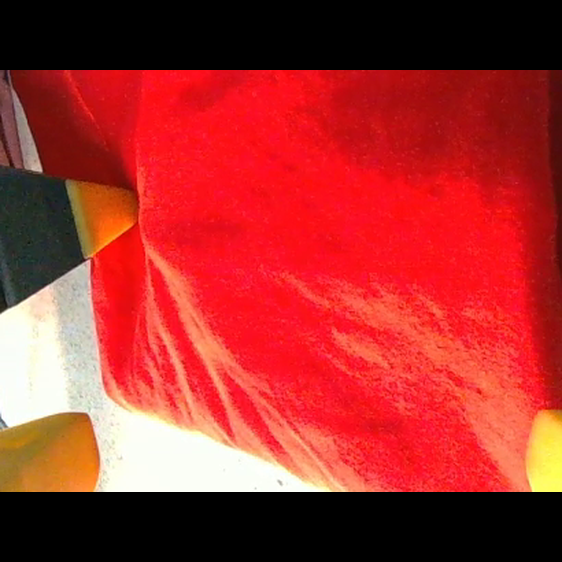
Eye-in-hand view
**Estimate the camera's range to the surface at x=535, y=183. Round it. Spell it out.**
Four inches

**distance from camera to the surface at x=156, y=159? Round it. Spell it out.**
Eight inches

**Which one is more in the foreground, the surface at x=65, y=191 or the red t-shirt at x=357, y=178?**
The red t-shirt at x=357, y=178

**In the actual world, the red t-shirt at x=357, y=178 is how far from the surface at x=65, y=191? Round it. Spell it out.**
Five inches

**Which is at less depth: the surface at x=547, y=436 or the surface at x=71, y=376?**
The surface at x=547, y=436

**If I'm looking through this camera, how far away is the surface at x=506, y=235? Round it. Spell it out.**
Five inches

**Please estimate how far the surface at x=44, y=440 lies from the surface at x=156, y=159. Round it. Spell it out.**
Five inches

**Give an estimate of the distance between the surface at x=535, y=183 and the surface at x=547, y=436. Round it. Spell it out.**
Two inches

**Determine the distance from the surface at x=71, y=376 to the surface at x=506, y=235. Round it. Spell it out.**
Sixteen inches

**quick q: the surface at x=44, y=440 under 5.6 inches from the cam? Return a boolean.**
True

